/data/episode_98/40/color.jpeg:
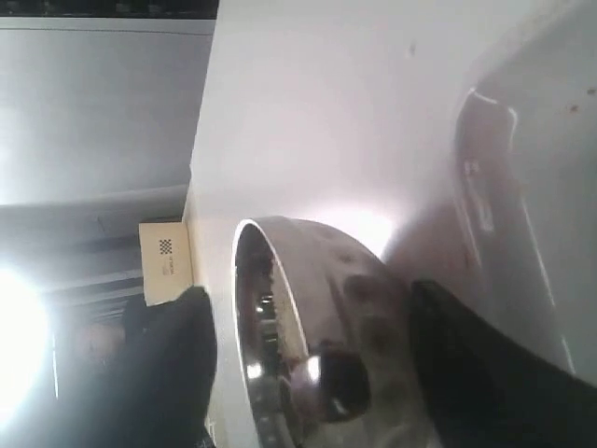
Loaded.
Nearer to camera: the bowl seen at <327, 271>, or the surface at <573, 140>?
the surface at <573, 140>
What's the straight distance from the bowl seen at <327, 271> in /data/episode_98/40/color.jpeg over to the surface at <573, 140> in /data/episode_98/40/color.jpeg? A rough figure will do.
9 cm
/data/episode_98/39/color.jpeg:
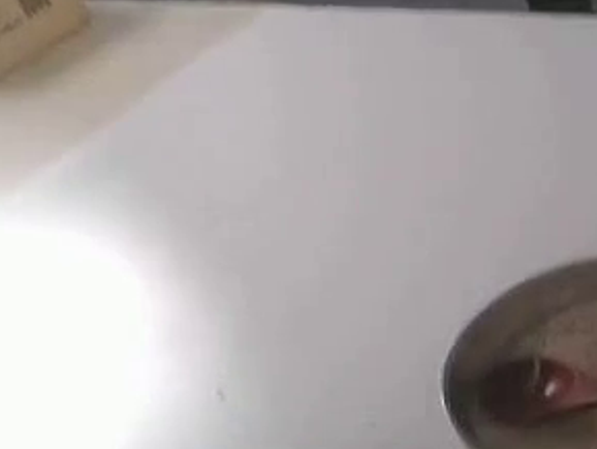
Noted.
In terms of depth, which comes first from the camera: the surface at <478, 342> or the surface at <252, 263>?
the surface at <478, 342>
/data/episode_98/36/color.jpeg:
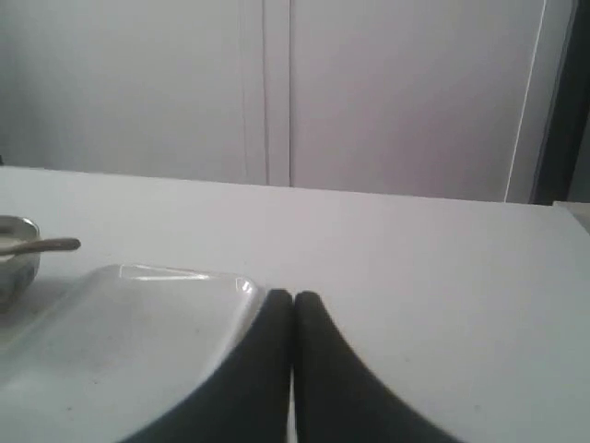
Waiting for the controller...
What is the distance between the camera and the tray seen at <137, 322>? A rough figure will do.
43 cm
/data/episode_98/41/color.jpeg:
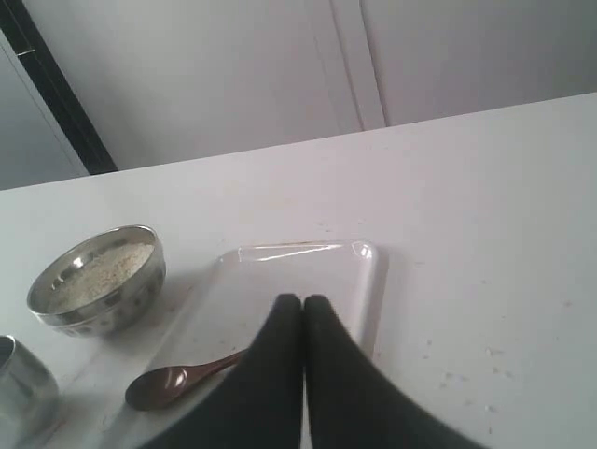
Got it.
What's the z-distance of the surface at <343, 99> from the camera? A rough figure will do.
106 cm
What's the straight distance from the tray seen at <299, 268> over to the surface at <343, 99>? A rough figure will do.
67 cm
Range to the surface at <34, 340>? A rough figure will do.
54 cm
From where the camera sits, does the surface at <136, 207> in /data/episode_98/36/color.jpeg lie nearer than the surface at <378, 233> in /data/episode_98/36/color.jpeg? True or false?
false
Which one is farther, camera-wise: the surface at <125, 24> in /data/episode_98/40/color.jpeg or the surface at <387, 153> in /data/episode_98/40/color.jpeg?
the surface at <125, 24> in /data/episode_98/40/color.jpeg
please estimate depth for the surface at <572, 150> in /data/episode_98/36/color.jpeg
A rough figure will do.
81 cm
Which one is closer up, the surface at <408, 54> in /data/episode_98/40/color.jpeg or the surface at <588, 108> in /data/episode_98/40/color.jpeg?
the surface at <588, 108> in /data/episode_98/40/color.jpeg
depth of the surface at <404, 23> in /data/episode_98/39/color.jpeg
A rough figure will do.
110 cm
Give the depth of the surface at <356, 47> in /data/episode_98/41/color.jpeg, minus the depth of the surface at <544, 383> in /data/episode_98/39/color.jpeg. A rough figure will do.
48 cm
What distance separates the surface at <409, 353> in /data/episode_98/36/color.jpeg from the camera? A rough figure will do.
37 cm
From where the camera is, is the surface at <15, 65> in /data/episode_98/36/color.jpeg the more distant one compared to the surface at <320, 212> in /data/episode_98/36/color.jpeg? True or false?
true
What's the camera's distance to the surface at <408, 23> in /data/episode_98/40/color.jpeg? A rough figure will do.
19 cm
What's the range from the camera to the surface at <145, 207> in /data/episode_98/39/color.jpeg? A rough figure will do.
103 cm
